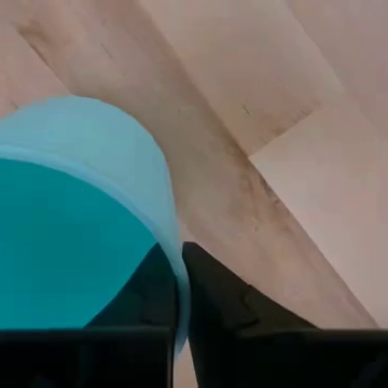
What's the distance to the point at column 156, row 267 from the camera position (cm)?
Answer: The point at column 156, row 267 sits about 8.3 cm away.
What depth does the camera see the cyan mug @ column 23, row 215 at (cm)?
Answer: Somewhere near 13.5 cm.
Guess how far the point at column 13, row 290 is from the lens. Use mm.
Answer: About 123 mm from the camera.
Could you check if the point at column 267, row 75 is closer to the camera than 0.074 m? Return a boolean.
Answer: False
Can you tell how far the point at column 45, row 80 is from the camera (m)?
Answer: It's roughly 0.156 m from the lens.
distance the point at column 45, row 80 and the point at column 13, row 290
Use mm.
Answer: It's about 96 mm.
